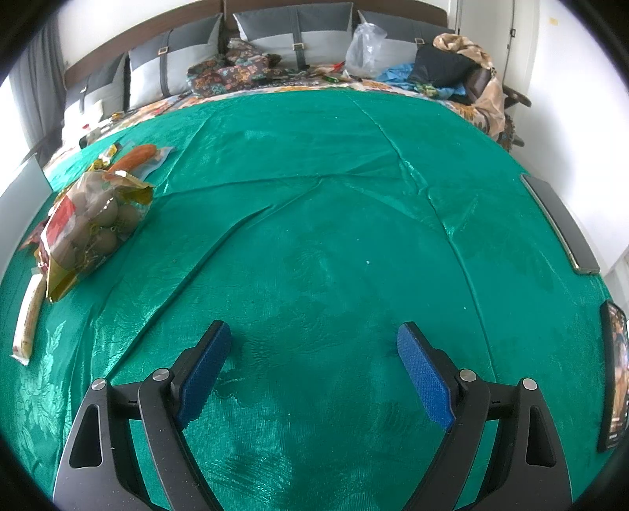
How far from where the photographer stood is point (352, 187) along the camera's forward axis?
19.7 cm

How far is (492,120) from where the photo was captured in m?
0.698

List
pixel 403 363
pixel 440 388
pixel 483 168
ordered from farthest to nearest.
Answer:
pixel 483 168 > pixel 403 363 > pixel 440 388

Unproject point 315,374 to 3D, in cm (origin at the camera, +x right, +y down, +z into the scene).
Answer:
(0.2, 5.5, 10.9)

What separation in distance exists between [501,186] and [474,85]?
1008mm

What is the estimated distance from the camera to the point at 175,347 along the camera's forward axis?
115 millimetres

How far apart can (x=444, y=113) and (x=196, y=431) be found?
1.946 ft

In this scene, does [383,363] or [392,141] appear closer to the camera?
[383,363]

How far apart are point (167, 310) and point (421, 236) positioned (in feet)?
0.584

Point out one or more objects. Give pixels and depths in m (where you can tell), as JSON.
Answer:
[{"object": "orange sausage pack", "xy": [136, 157], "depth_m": 0.228}, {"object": "pale stick packet", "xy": [30, 315]}]

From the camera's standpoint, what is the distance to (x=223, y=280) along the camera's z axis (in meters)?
0.142

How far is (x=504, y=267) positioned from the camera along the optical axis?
0.144 m

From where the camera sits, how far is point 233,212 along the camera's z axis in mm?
180

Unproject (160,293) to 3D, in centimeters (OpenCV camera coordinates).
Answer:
(-9.8, 2.2, 13.6)

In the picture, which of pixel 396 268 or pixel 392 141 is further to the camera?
pixel 392 141

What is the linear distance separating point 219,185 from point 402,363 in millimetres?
200

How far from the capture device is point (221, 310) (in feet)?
0.427

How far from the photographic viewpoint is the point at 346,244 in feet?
0.520
